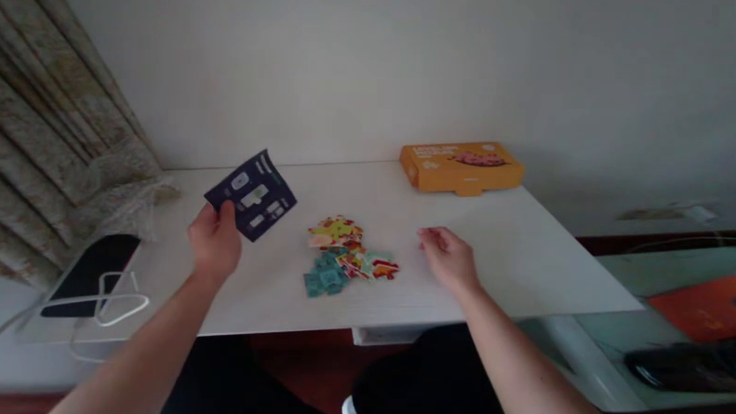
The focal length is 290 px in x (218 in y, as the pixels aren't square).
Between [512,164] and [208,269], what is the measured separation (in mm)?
659

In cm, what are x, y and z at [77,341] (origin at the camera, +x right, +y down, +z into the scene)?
(-39.1, 24.4, 36.1)

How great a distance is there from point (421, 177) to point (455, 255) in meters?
0.232

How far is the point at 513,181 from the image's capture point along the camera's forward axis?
2.298 feet

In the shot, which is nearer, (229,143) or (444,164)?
(229,143)

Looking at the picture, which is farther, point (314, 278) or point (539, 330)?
point (539, 330)

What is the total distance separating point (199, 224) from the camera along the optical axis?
341 millimetres

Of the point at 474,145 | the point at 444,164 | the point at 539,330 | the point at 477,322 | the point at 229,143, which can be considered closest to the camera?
the point at 477,322

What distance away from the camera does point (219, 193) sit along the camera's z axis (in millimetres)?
351

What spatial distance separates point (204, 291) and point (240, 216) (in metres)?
0.143

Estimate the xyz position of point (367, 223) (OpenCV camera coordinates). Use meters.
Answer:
(-0.005, 0.040, 0.572)

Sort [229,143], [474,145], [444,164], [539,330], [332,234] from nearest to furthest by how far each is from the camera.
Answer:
[332,234]
[229,143]
[444,164]
[474,145]
[539,330]

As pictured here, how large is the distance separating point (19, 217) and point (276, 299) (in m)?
0.392

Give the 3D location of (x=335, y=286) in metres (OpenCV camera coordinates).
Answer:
(-0.055, 0.162, 0.477)

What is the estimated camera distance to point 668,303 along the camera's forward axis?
35.00 inches

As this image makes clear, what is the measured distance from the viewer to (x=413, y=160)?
66.4cm

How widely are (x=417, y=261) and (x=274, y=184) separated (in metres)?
0.298

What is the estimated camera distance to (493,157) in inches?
27.53

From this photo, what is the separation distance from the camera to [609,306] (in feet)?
1.730

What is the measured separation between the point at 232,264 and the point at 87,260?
0.271 m

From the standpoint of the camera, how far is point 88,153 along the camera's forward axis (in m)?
0.436

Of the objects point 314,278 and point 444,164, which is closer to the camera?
point 314,278

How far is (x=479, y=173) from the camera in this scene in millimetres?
671
